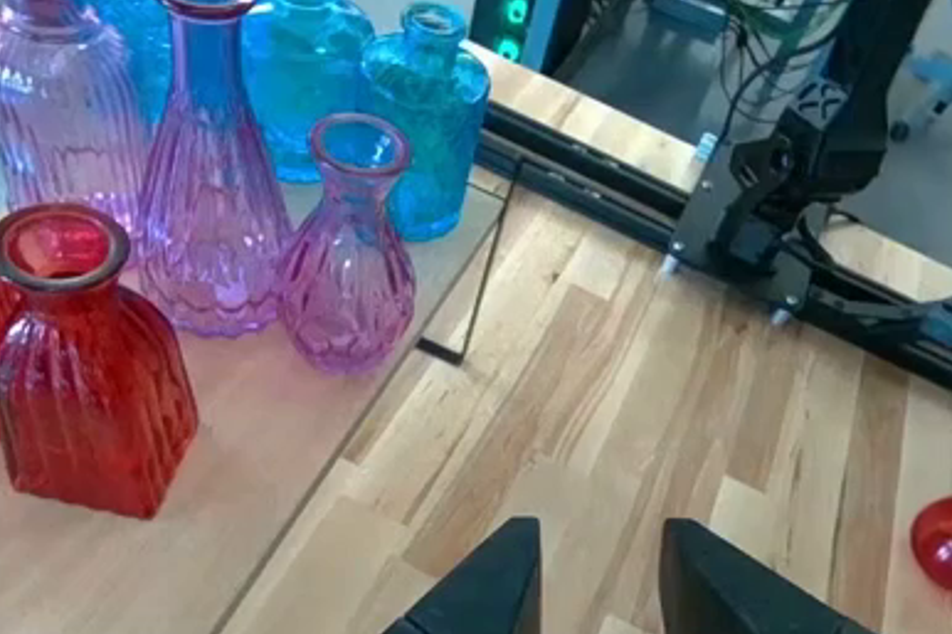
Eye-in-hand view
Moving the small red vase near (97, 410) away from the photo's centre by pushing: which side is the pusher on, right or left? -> right
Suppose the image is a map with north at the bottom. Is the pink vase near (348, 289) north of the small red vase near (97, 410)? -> no
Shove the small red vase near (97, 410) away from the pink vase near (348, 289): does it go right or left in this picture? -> left
